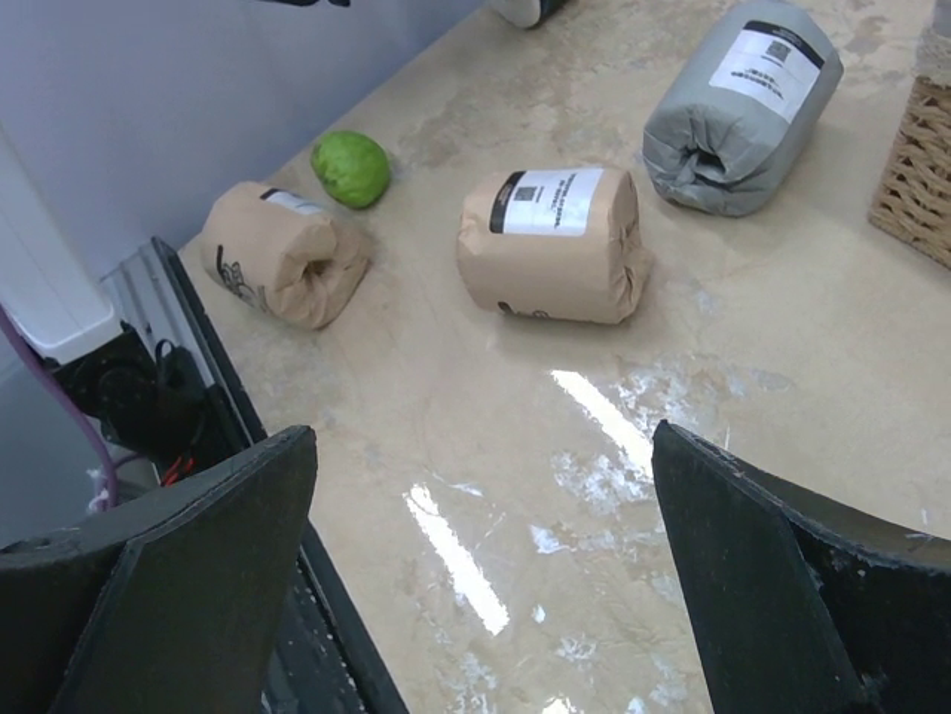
Question: Would telling the robot to swing its gripper rightward in the camera frame send it away from it or toward it, with respect to the tan roll at pixel x=552, y=241?
A) toward it B) away from it
Answer: A

Question: To switch this shot from landscape to portrait, suppose you rotate it a quarter turn to the right, clockwise. Would the grey roll at pixel x=740, y=104 then sit below or above the tan roll at pixel x=552, y=241?
A) below B) above
Answer: A

